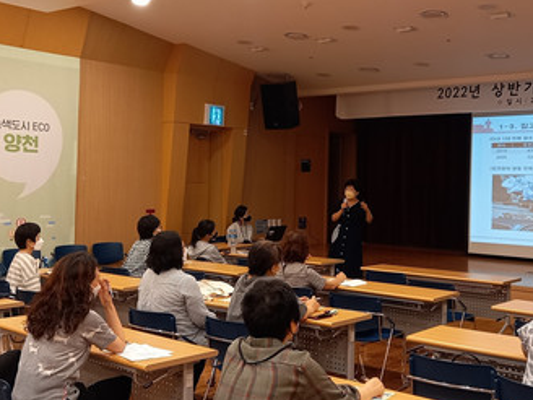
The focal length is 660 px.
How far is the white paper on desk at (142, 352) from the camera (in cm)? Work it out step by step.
Endpoints: (120, 353), (171, 353)
Real size ≈ 25.2 cm
Size in pixels = 171 − 120 = 51 px
Depth = focal length × real size / size in pixels = 660 × 25.2 / 51 = 326.1 cm
